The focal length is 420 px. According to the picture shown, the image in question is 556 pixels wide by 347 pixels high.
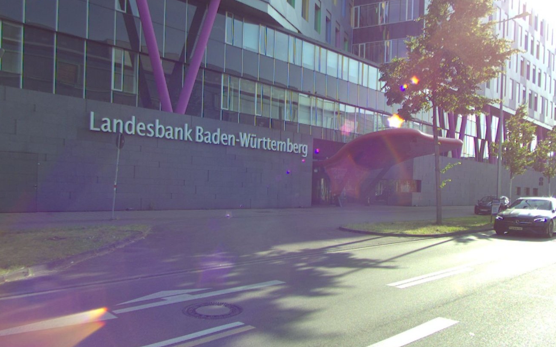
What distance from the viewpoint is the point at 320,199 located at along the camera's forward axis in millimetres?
34767

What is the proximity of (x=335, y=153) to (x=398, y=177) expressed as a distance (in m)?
10.9

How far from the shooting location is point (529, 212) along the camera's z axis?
16296 mm

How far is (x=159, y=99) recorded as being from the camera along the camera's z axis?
2167cm

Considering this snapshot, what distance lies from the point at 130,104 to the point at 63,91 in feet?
10.1

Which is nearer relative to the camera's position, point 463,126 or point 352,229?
point 352,229

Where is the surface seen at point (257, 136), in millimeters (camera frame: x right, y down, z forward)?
(-1244, -2174, 25947)

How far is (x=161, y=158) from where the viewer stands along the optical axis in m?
21.3

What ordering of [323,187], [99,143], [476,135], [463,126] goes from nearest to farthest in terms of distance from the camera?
[99,143] → [323,187] → [463,126] → [476,135]

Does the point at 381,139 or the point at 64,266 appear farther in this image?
the point at 381,139

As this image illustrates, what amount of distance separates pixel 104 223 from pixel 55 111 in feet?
24.4

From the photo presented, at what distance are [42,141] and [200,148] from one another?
26.3 ft

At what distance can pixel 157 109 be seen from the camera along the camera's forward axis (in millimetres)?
21086

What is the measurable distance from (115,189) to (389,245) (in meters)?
10.4

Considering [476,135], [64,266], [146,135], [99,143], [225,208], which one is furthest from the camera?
[476,135]

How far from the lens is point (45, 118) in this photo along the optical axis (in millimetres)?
17409

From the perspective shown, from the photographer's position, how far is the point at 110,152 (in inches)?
765

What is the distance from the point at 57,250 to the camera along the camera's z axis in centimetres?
858

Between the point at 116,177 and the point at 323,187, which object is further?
the point at 323,187

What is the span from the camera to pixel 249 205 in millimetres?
25450

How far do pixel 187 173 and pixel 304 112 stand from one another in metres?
11.7

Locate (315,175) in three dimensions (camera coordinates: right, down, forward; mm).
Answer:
(3050, 145, 34951)

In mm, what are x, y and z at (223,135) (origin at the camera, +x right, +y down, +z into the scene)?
(-3106, -2072, 23936)
